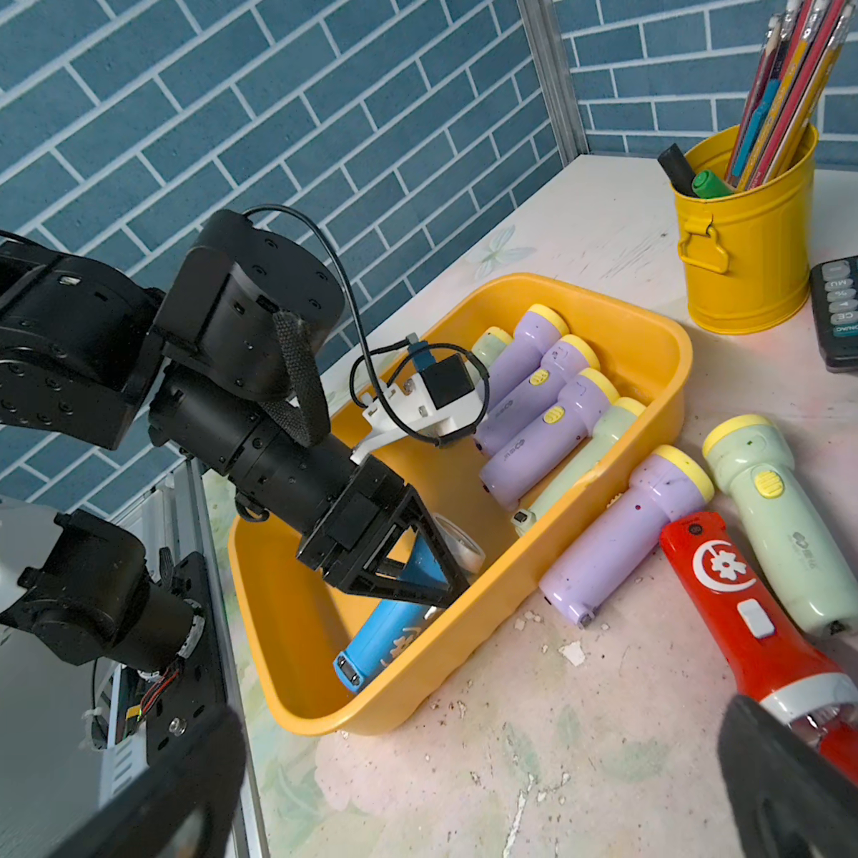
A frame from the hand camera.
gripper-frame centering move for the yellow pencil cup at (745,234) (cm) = right 19, up 6
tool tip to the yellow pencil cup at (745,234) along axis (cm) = 30
